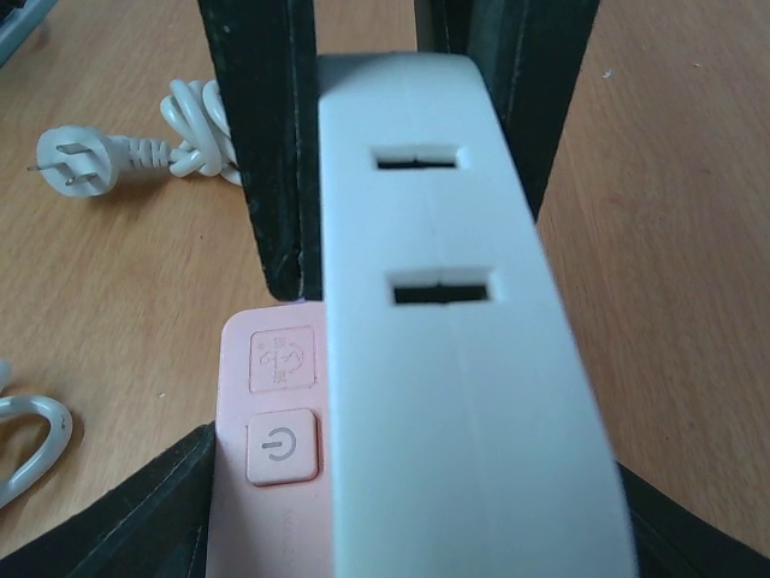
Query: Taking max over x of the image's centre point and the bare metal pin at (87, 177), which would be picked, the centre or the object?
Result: the centre
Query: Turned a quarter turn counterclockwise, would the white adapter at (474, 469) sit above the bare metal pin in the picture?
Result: yes
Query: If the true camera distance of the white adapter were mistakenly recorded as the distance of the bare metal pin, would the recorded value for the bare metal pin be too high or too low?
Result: too low
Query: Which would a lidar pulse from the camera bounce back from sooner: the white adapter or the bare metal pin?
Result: the white adapter
